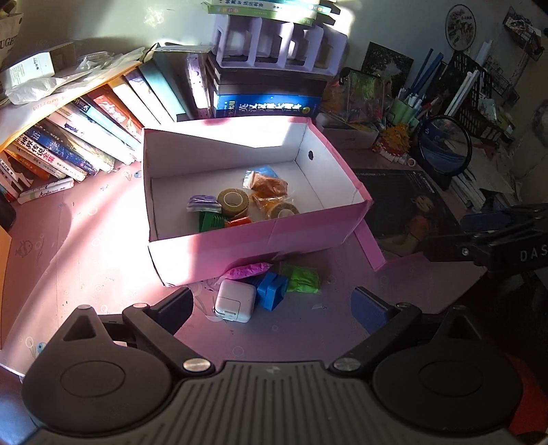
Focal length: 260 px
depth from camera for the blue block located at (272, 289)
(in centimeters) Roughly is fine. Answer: around 30 centimeters
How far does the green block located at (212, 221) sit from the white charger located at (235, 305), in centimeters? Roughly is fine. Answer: around 13 centimeters
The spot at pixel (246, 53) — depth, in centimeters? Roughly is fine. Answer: around 45 centimeters
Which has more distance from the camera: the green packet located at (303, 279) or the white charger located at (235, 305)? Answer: the green packet
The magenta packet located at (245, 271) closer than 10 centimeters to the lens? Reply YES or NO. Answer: NO
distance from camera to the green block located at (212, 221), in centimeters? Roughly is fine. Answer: around 35 centimeters
